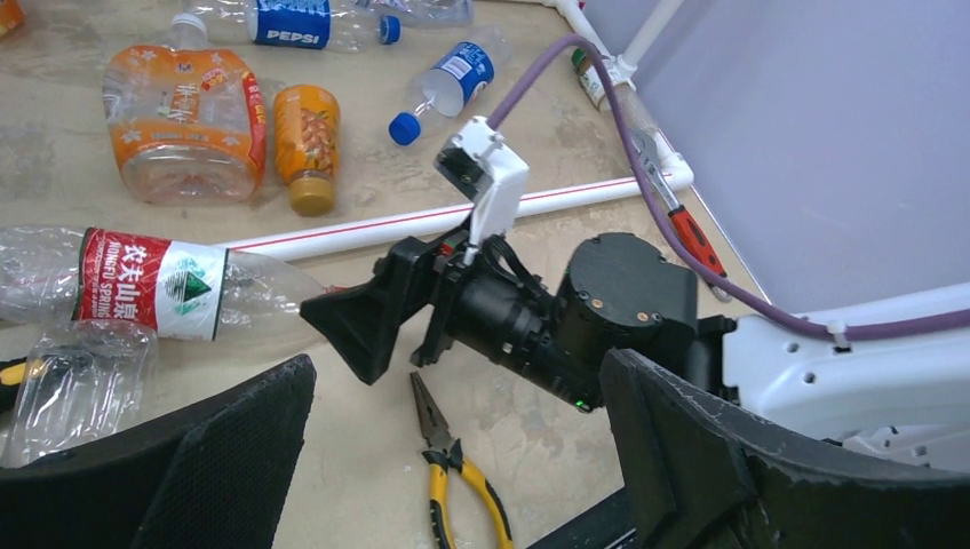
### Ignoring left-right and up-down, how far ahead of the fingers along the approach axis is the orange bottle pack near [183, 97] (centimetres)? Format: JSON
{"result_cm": 31.6}

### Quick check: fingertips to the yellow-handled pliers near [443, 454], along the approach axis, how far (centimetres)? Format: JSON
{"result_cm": 7.9}

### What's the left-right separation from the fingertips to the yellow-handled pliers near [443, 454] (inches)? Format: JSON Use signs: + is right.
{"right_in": -1.3}

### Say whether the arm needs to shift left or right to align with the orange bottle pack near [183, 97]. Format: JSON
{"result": "left"}

